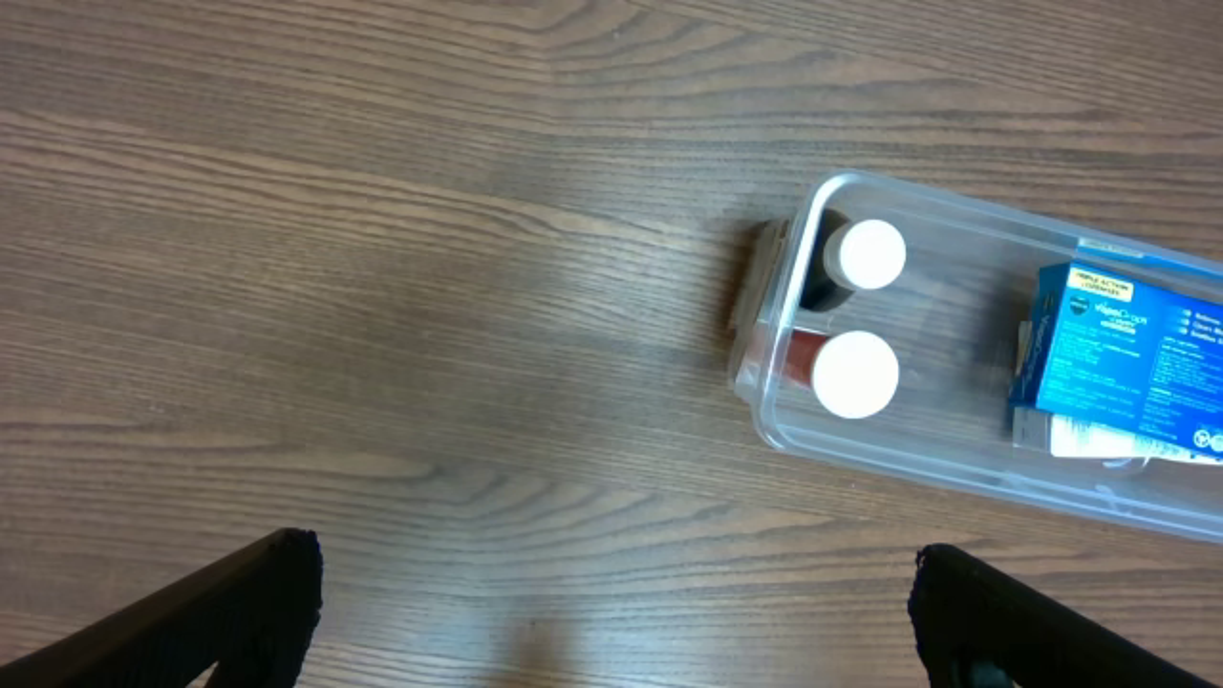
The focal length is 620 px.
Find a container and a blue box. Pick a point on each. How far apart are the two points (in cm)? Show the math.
Container: at (948, 314), depth ≈ 39.1 cm
Blue box: at (1122, 362), depth ≈ 33.0 cm
Gap in the image plane ≈ 6.8 cm
Depth gap = 39.1 - 33.0 = 6.1 cm
Distance = sqrt(gap in the image plane^2 + depth gap^2) = sqrt(6.8^2 + 6.1^2) = 9.1 cm
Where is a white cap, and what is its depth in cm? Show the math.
Position in the image: (855, 369)
Opposite edges: (813, 374), (899, 374)
Span in the image = 899 - 813 = 86 px
Real span ≈ 3.4 cm
Distance = focal length * real span / span in the image = 620 * 3.4 / 86 = 24.5 cm
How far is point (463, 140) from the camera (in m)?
0.355
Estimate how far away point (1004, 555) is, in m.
0.410
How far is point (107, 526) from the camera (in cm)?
35.6
